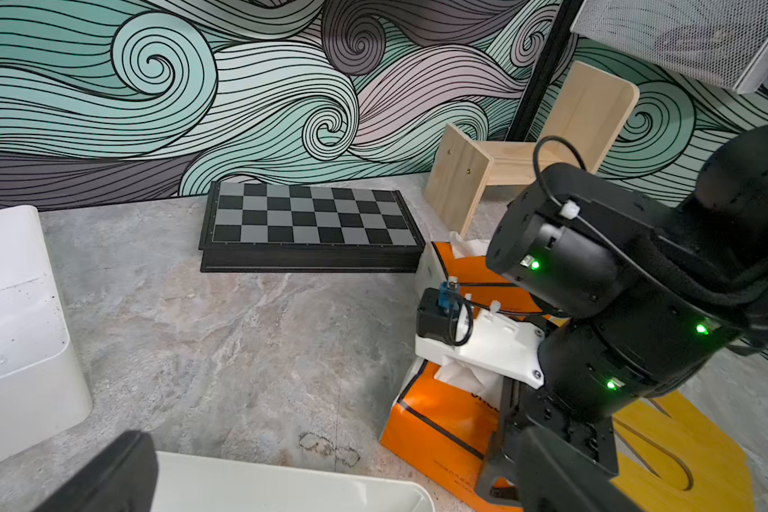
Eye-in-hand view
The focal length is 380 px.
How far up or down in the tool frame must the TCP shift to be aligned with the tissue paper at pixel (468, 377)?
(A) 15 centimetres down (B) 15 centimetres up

A

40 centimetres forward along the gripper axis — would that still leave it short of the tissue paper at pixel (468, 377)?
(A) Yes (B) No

B

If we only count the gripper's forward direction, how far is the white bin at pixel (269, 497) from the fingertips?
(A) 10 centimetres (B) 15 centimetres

A

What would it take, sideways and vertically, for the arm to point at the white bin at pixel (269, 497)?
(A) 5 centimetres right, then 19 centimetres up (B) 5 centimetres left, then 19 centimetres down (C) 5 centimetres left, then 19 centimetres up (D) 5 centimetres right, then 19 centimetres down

B

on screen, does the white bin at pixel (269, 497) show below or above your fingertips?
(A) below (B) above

A

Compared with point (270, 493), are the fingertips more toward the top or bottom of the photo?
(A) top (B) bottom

A

